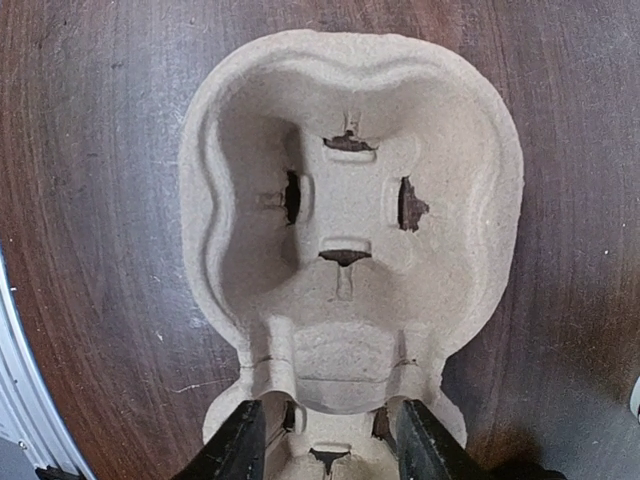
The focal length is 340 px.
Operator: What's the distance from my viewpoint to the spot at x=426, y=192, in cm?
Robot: 12.0 cm.
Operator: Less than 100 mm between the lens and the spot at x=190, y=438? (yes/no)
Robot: No.
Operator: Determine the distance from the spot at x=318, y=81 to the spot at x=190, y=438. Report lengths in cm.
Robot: 19.3 cm.
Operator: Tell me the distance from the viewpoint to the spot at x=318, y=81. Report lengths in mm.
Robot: 92 mm.
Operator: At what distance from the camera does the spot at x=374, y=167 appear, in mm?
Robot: 133 mm.
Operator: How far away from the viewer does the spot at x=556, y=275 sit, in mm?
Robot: 140 mm.
